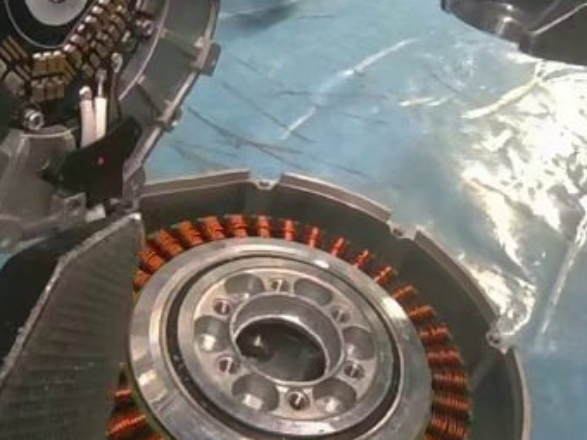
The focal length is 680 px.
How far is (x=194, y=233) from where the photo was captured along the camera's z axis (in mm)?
150

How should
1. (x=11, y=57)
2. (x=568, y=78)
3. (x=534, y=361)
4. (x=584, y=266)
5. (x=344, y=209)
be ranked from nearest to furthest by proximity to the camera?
(x=11, y=57)
(x=344, y=209)
(x=534, y=361)
(x=584, y=266)
(x=568, y=78)

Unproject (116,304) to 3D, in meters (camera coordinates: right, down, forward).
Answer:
(-0.024, 0.012, 0.093)

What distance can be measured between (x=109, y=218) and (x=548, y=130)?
249 mm

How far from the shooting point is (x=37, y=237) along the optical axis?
0.125m

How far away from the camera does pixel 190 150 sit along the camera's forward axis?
216 millimetres

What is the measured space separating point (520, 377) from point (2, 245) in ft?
0.322

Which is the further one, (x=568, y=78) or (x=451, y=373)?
(x=568, y=78)

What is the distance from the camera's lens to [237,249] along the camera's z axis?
0.146 metres

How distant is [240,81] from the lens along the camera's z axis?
257 mm

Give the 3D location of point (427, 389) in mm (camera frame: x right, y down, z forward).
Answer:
(26, 32, 132)

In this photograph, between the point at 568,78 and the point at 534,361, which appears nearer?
the point at 534,361

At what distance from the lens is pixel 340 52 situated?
11.77 inches

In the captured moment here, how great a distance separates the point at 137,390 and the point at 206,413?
0.042 ft

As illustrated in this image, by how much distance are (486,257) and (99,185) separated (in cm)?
13.2

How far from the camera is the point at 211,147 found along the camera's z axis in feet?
0.724

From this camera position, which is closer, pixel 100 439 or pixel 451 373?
pixel 100 439

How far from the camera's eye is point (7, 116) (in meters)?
0.112

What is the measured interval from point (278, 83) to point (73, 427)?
7.88 inches

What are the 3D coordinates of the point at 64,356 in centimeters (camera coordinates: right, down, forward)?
(-2.5, 1.5, 7.6)

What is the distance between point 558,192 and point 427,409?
0.158 meters

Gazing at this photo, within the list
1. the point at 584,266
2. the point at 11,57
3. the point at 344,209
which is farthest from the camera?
the point at 584,266

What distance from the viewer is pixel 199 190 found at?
15.4cm
